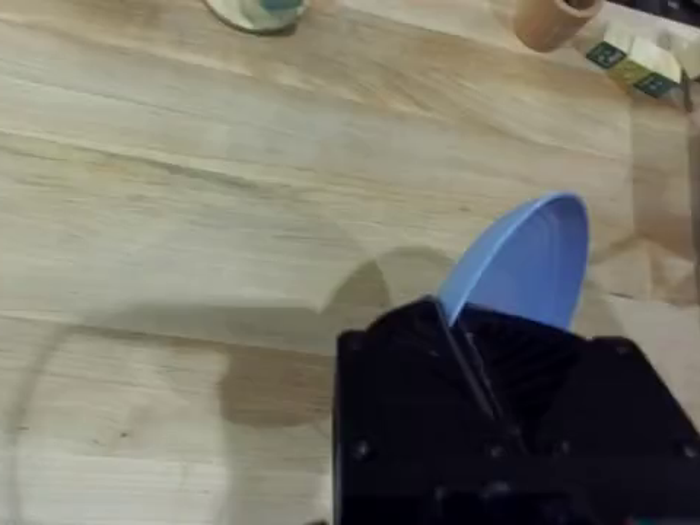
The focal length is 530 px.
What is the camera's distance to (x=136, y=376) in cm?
39.6

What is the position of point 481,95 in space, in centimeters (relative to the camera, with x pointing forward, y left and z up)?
(52.3, -12.7, 16.2)

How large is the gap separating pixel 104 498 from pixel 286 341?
17.4 cm

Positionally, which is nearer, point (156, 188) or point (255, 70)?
point (156, 188)

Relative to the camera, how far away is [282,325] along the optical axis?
432 mm

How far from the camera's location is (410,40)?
0.513m

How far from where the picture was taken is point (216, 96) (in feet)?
1.484

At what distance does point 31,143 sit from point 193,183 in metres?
0.126

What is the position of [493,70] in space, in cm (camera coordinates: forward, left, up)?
(53.2, -14.1, 18.9)

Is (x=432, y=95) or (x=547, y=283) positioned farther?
(x=432, y=95)

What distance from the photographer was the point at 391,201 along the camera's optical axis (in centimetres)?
47.7

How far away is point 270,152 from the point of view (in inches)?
17.95

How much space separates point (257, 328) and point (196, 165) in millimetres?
145

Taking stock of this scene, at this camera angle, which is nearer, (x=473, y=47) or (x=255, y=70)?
(x=255, y=70)

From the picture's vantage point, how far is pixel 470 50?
1.737 ft

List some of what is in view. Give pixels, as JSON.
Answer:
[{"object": "plate", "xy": [527, 263]}]

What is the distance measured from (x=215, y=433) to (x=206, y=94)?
0.281 meters

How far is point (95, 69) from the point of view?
1.409 feet
